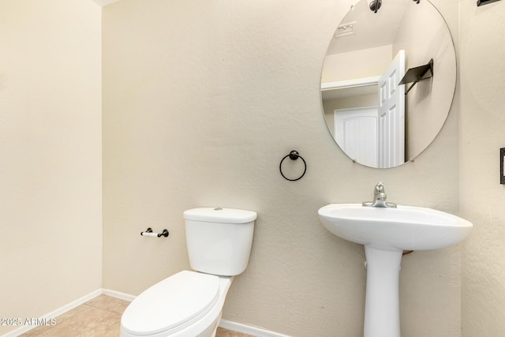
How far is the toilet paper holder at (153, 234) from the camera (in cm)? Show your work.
Edges: (141, 232), (169, 234)
Physical size ≈ 19.7 cm
Size in the image = √((169 - 141)² + (234 - 232)²) = 28 px
Focal length ≈ 230 px
Depth = focal length · physical size / size in the image = 230 · 19.7 / 28 = 161.8 cm
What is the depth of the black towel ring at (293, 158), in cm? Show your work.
Edges: (292, 149), (292, 181)
Physical size ≈ 18.1 cm
Size in the image = 181 - 149 = 32 px
Depth = focal length · physical size / size in the image = 230 · 18.1 / 32 = 130.1 cm
